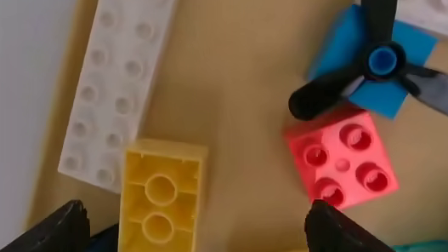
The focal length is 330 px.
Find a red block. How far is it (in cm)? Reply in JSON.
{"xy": [343, 163], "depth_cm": 12.3}
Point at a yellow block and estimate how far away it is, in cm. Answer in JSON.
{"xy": [163, 176], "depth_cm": 13.4}
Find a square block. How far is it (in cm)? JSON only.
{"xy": [382, 99], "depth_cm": 11.9}
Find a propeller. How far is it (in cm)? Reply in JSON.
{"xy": [381, 61], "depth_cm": 11.2}
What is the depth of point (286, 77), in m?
0.14
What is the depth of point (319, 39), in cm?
13.9
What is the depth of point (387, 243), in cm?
14.3
